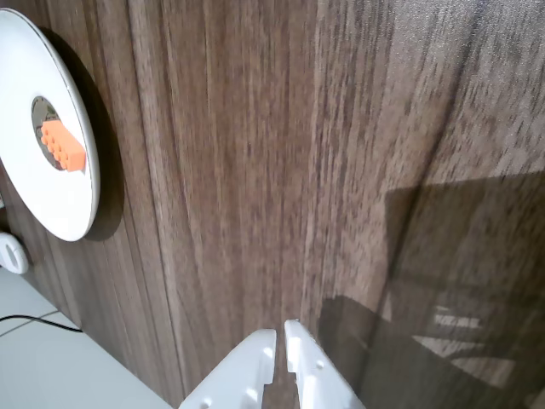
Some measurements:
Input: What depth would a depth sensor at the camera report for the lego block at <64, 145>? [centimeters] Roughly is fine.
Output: 21 cm
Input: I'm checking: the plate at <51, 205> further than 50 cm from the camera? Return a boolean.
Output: False
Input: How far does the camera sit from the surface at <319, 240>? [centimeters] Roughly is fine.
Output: 13 cm
